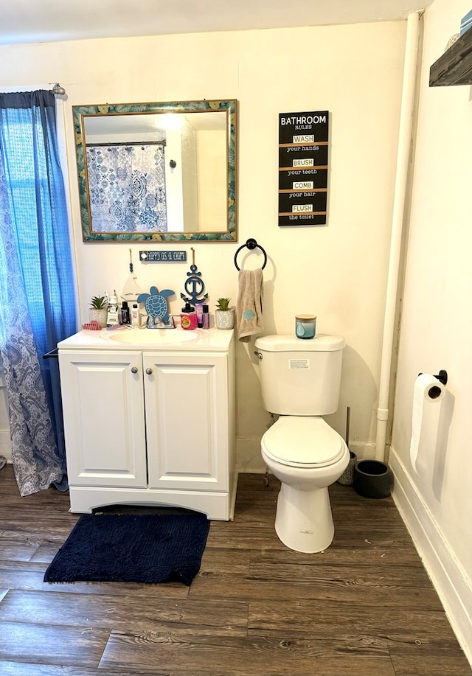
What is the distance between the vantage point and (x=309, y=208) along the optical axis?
2312 mm

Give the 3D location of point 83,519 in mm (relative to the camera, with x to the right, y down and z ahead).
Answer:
(-748, 891, 2211)

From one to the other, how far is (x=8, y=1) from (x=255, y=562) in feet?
8.54

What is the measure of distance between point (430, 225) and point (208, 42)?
1404 mm

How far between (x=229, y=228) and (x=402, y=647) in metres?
1.92

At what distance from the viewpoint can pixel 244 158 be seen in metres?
2.31

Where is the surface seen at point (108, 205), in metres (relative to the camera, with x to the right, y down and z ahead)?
(-0.69, -0.72, 2.43)

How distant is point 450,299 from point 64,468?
2.18 metres

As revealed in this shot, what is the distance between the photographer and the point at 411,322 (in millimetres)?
2209

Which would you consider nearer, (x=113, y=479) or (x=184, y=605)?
(x=184, y=605)

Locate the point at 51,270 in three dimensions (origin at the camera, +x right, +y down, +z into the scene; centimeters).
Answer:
(-99, -37, 243)

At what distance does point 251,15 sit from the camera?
2055mm

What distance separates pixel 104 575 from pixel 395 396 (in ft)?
5.48

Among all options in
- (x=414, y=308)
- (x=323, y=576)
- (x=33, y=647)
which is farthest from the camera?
(x=414, y=308)

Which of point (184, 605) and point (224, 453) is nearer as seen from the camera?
point (184, 605)

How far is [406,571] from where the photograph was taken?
6.03 feet

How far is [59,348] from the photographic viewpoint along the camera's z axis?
2088 millimetres

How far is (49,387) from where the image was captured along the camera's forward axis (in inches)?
99.3

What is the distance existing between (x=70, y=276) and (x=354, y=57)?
1825 mm

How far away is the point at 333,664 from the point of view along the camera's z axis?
4.77ft

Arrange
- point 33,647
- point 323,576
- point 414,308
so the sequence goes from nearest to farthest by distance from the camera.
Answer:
point 33,647 < point 323,576 < point 414,308

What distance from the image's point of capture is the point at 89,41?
90.0 inches
